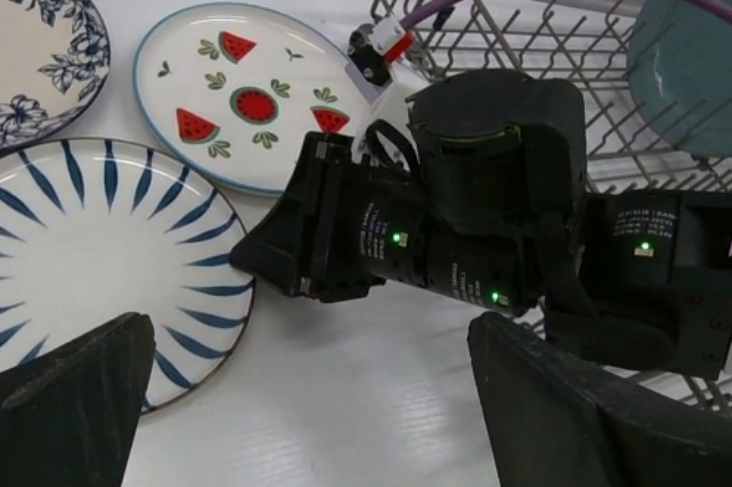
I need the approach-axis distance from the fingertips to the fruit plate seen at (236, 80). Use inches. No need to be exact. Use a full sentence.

In the pointing direction, the distance still to close between the jaws and the fruit plate seen at (236, 80) is 14 inches.

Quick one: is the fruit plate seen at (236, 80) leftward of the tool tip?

yes

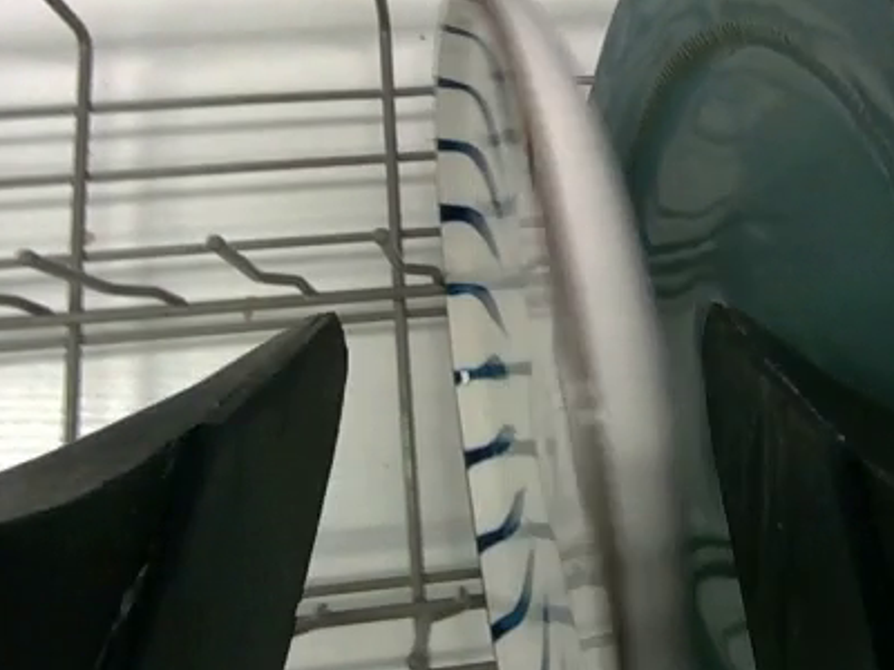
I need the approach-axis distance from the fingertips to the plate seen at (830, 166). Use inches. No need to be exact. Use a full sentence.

In the pointing direction, the distance still to close between the jaws and the plate seen at (830, 166) is 1 inch.

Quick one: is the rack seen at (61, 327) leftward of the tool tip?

yes

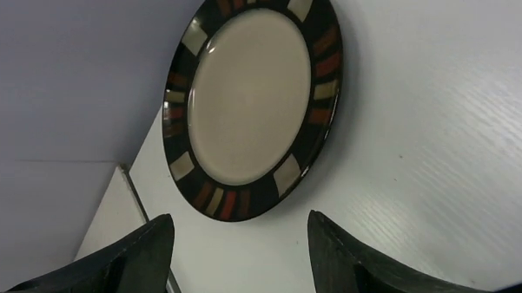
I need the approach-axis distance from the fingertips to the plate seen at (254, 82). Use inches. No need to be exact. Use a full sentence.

In the pointing direction, the distance still to close between the jaws and the plate is 7 inches.

